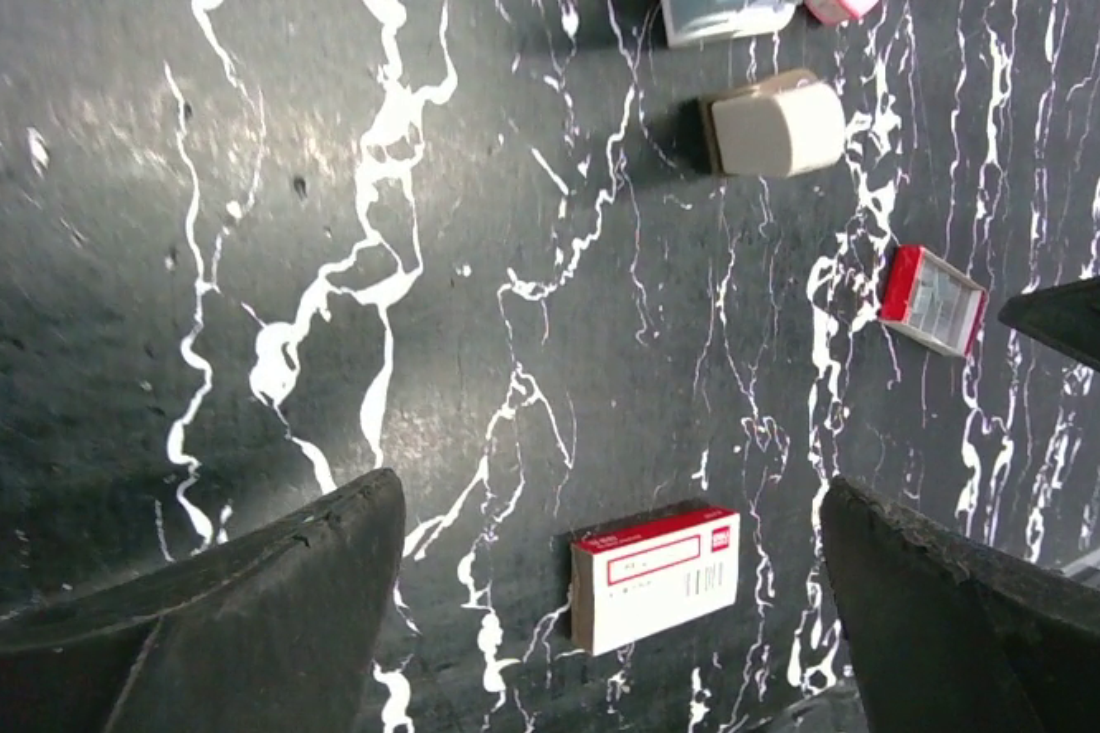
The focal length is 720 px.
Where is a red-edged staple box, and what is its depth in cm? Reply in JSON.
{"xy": [656, 568], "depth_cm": 25.3}
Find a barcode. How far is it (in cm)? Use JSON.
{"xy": [704, 578], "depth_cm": 26.9}
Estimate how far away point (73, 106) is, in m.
0.148
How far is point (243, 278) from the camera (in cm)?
17.3
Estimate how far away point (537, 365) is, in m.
0.227
